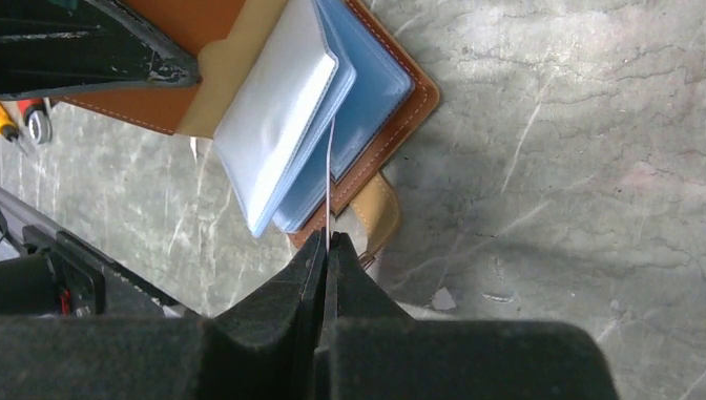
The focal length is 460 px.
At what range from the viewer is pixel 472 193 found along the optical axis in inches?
6.39

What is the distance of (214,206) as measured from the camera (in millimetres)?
270

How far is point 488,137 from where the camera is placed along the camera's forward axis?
0.15 meters

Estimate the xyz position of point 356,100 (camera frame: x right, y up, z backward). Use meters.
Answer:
(0.001, 0.036, -0.161)

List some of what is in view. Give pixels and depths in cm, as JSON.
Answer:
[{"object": "card", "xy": [330, 186], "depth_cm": 17.9}, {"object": "sleeves", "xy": [284, 111], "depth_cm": 16.7}]

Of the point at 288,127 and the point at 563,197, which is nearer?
the point at 563,197

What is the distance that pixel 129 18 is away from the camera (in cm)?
16.2

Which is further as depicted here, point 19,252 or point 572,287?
point 19,252

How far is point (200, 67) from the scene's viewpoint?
7.44 inches

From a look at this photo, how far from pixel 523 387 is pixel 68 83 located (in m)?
0.20

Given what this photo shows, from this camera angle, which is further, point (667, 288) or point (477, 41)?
point (477, 41)

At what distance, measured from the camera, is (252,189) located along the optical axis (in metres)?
0.18

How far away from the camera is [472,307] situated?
17.0 cm

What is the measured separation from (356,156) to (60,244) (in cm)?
41.2

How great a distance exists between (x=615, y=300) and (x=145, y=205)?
0.30m

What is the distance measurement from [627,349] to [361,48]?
12.6 centimetres

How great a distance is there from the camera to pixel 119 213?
1.187 ft

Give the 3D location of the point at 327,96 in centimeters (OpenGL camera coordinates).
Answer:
(-0.9, 3.5, -15.2)
